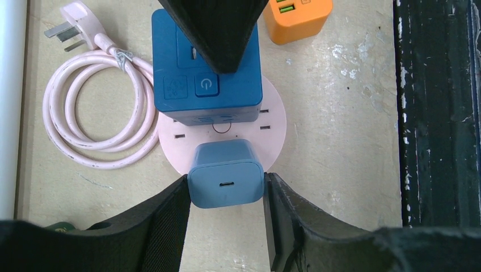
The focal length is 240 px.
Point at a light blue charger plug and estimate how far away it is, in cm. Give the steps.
Pixel: (227, 175)
Edge pixels: (187, 178), (263, 169)
Size in pixels = sqrt((263 - 187)**2 + (178 - 169)**2) = 77 px
True size ~ 4.1 cm
Depth = focal length * true size / size in pixels = 240 * 4.1 / 77 = 12.8 cm
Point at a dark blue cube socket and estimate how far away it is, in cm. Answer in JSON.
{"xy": [207, 73], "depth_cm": 12.8}
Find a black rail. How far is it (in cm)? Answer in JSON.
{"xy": [437, 113], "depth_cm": 21.2}
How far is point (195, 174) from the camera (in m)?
0.131
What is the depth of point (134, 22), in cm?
22.6
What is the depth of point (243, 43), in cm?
11.3
